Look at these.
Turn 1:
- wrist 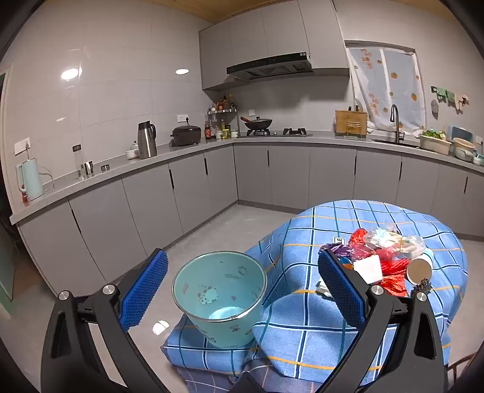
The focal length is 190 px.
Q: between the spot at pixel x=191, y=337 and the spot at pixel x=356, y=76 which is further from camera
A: The spot at pixel x=356, y=76.
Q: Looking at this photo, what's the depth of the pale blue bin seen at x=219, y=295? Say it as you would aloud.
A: Fifty-three centimetres.
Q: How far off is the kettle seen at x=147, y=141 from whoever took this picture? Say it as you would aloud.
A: One hundred fifteen centimetres.
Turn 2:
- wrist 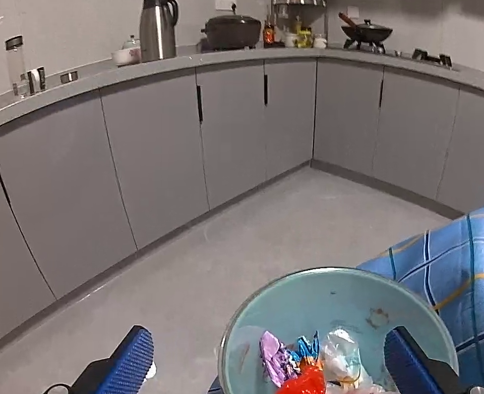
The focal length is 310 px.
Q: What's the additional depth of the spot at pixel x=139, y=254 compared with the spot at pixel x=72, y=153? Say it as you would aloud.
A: Thirty-seven centimetres.
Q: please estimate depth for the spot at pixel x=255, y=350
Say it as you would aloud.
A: Thirty-two centimetres.
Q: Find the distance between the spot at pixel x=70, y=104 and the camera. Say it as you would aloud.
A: Eighty-five centimetres.
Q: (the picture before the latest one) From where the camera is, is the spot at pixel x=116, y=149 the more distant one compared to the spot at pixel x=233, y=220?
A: No.
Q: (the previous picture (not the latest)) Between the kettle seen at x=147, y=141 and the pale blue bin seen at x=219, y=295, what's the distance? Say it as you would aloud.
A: One hundred eleven centimetres.
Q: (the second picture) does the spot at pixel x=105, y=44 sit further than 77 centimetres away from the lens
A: Yes.
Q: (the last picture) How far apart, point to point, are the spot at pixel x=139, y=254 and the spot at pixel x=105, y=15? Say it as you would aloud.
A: One hundred twenty centimetres.
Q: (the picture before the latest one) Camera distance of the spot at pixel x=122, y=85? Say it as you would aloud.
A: One hundred twenty-six centimetres.
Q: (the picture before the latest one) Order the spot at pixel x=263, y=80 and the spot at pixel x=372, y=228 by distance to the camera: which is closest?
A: The spot at pixel x=372, y=228.
